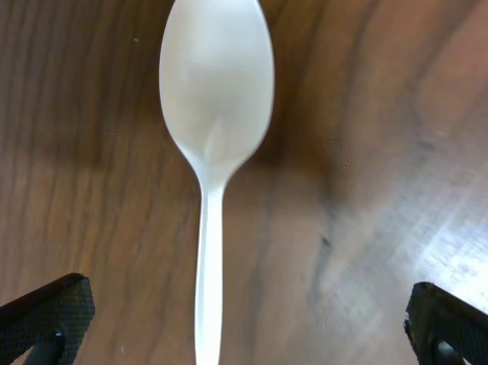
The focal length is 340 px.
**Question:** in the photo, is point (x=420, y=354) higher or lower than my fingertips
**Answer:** lower

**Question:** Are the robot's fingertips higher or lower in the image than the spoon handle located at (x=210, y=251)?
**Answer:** lower

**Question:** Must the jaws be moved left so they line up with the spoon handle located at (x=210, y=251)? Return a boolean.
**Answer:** true

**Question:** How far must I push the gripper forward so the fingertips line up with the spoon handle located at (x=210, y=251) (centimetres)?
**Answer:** approx. 4.1 cm

